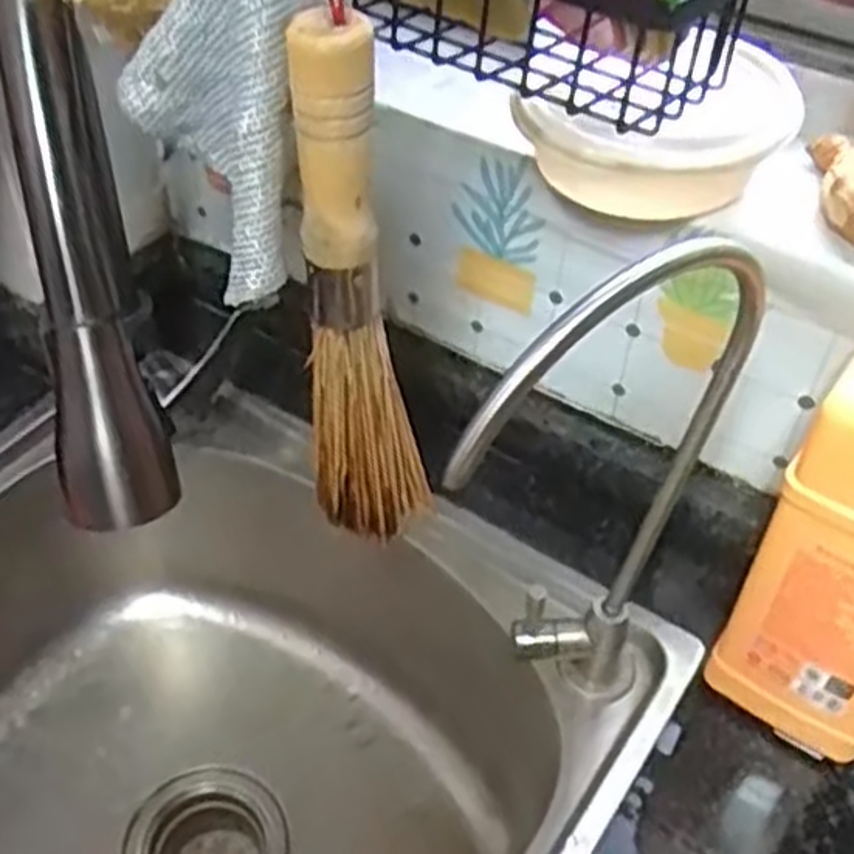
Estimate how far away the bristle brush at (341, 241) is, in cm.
42.4
